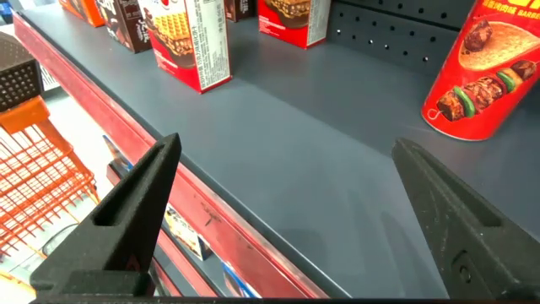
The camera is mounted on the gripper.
The spot at column 258, row 61 is less than 11 inches from camera, true? (yes/no)

no

The spot at column 322, row 274 is less than 3 inches from camera, true? (yes/no)

no

The spot at column 77, row 67 is less than 7 inches from camera, true? (yes/no)

no

The spot at column 175, row 38 is less than 30 inches from camera, true? (yes/no)

yes

The spot at column 261, row 208 is less than 20 inches from camera, true? (yes/no)

yes

The spot at column 342, row 112 is less than 30 inches from camera, true? (yes/no)

yes

Find the distance between the spot at column 494, row 57 and the camera. (Unit: inches) Answer in a sentence.

The camera is 8.5 inches from the spot at column 494, row 57.

